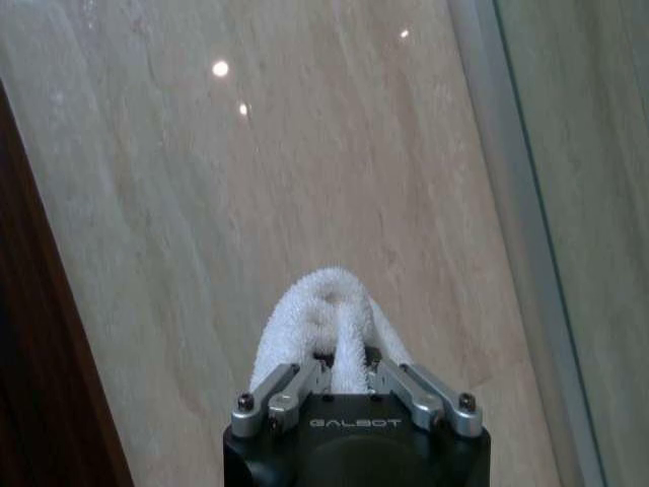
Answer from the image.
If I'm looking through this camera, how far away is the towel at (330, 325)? ~17.5 cm
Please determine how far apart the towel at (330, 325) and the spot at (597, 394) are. ~33.0 cm
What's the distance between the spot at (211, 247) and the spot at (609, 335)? ~42.6 cm
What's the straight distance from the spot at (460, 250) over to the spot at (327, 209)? ~16.6 cm
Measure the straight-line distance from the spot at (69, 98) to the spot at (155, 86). ~9.3 cm
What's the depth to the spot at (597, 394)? ~33.5 cm
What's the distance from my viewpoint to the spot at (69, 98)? ~36.1 cm
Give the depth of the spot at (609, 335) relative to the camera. ~33.0 cm
